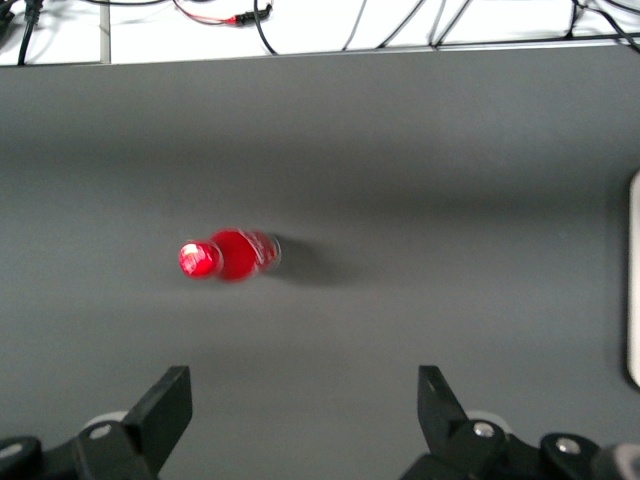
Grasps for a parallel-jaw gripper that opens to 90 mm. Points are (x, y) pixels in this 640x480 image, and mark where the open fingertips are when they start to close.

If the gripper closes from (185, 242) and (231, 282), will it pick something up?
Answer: Yes

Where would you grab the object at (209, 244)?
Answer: [[199, 301], [233, 219]]

